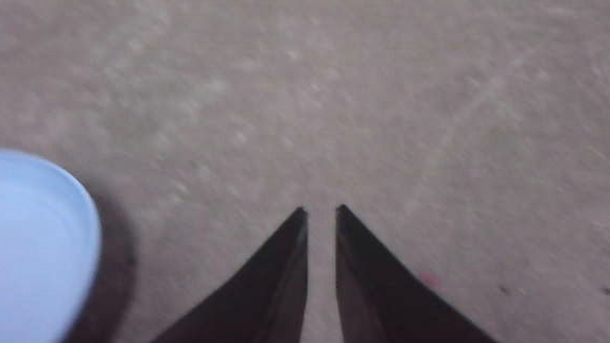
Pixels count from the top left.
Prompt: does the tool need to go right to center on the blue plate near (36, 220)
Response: No

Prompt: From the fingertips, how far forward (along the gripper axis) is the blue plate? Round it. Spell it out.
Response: Thirteen centimetres

